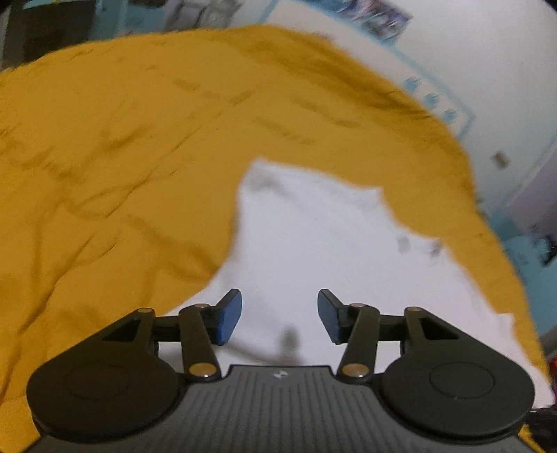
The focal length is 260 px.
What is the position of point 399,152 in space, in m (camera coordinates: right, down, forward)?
(0.438, -0.292, 0.867)

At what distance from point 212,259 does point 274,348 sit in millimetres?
89

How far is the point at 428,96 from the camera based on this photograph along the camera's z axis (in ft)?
4.522

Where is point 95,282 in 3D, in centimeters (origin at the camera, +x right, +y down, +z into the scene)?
(-13.1, 3.6, 14.9)

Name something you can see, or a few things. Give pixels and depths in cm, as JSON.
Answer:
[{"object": "wrinkled mustard-yellow sheet", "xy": [122, 139], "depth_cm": 24.9}]

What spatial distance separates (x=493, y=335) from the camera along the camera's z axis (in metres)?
0.329

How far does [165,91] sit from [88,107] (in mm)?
153

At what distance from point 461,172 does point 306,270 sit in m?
1.452

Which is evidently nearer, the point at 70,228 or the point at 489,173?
the point at 70,228

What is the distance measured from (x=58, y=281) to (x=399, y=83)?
1.863 metres

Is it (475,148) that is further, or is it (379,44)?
(475,148)

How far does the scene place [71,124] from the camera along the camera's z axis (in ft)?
0.717

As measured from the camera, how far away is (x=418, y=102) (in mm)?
1282

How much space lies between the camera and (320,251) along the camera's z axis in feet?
0.867

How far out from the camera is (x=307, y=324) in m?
0.197

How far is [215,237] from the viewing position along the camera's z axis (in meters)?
0.230

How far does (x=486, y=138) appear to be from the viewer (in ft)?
4.685

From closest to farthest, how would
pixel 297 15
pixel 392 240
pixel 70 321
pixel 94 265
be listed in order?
pixel 70 321 < pixel 94 265 < pixel 392 240 < pixel 297 15
